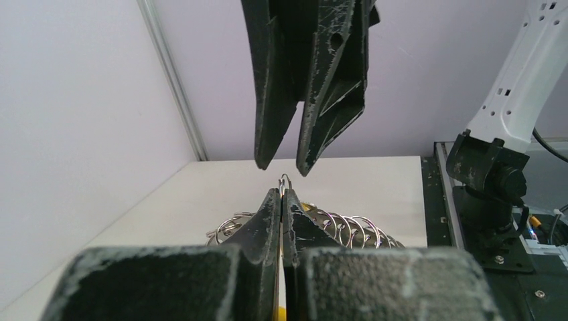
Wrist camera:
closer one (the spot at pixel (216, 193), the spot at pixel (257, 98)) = spot at pixel (257, 98)
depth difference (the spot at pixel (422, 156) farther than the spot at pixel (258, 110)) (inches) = 20.1
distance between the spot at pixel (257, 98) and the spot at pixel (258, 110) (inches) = 0.3
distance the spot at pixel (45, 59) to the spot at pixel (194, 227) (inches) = 17.9
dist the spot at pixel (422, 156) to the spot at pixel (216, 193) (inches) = 20.4
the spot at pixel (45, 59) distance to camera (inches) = 22.8
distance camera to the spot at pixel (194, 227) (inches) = 24.5
